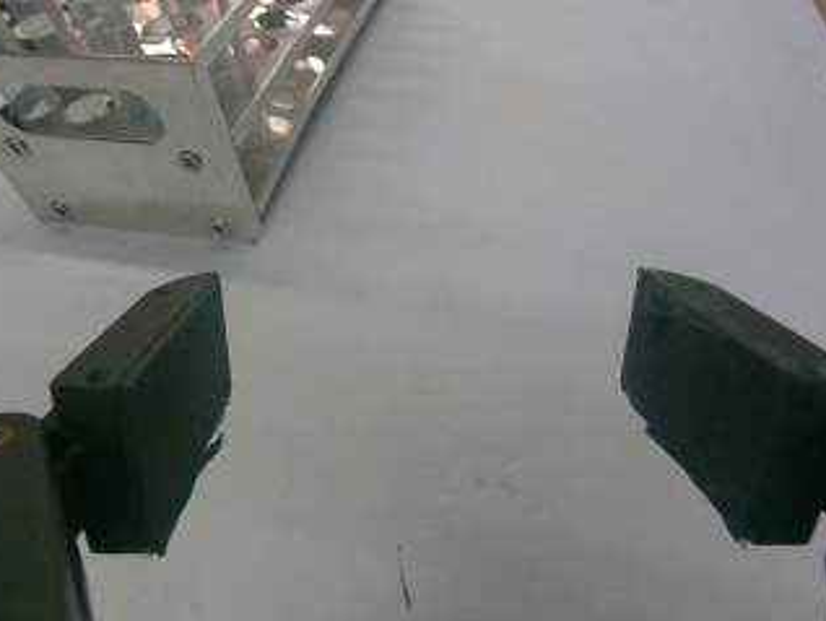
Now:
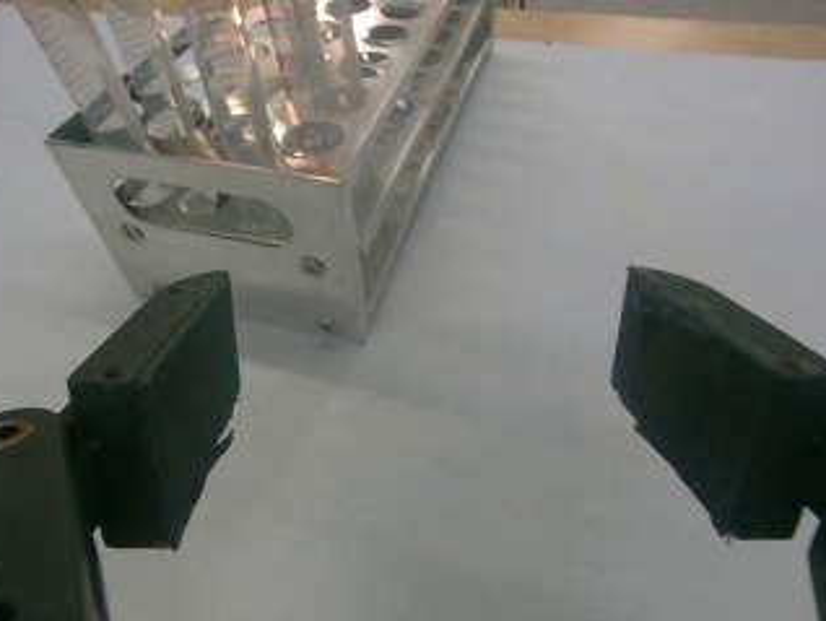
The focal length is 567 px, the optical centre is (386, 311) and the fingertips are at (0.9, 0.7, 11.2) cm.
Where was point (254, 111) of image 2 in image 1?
[115, 8]
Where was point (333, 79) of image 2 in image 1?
out of view
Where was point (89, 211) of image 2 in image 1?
out of view
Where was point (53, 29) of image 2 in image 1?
out of view
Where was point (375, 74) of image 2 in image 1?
out of view
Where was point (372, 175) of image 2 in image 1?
[250, 74]
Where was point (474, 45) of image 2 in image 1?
out of view
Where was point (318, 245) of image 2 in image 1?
[189, 135]
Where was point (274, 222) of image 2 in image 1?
[152, 120]
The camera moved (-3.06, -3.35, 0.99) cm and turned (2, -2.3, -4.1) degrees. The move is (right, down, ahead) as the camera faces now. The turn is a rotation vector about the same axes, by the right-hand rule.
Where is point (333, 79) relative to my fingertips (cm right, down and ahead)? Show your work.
Same point in image 1: out of view, so can't triangulate
Depth ≈ 18.2 cm
Right of the camera = (x − centre x) × depth ÷ focal length = (333 − 386) × 18.2 ÷ 567 = -1.7 cm
Down from the camera = (y − centre y) × depth ÷ focal length = (79 − 311) × 18.2 ÷ 567 = -7.4 cm
From the fingertips = (right, down, depth) − fingertips = (-1.7, -7.4, 18.2) − (0.9, 0.7, 11.2) = (-2.6, -8.1, 7.0) cm
Between the fingers? no
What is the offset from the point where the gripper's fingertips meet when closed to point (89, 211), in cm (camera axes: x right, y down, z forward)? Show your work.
Same point in image 1: out of view, so can't triangulate
Depth ≈ 19.9 cm
Right of the camera = (x − centre x) × depth ÷ focal length = (89 − 386) × 19.9 ÷ 567 = -10.4 cm
Down from the camera = (y − centre y) × depth ÷ focal length = (211 − 311) × 19.9 ÷ 567 = -3.5 cm
From the fingertips = (right, down, depth) − fingertips = (-10.4, -3.5, 19.9) − (0.9, 0.7, 11.2) = (-11.3, -4.2, 8.7) cm
Between the fingers? no
